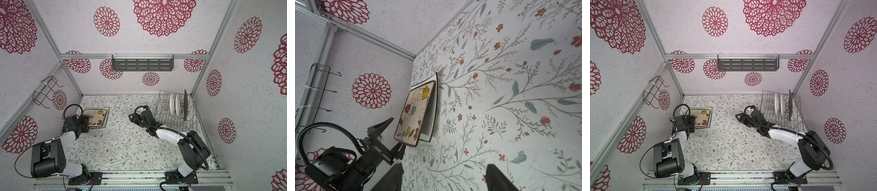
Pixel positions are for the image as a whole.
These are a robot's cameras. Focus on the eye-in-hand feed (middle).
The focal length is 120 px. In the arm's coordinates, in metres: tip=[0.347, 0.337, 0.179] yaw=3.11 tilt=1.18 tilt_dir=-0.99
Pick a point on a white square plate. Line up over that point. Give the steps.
White square plate: pixel (430, 114)
Going straight down, the gripper lands at: (527, 163)
Offset right in the picture: about -0.251 m
Offset up in the picture: about 0.133 m
Picture right, in the arm's axes = (cos(yaw), sin(yaw)) = (cos(3.11), sin(3.11)) = (-1.000, 0.032)
Picture up, in the arm's axes = (-sin(yaw), cos(yaw)) = (-0.032, -1.000)
Move = offset right * picture right + offset up * picture up = -0.251 * (-1.000, 0.032) + 0.133 * (-0.032, -1.000) = (0.247, -0.141) m
Goal = tip + move = (0.347, 0.337) + (0.247, -0.141) = (0.594, 0.196) m
Length of the move = sqrt(0.247^2 + (-0.141)^2) = 0.284 m
Lined up already (within 0.02 m)? 0.284 >= 0.02, so no
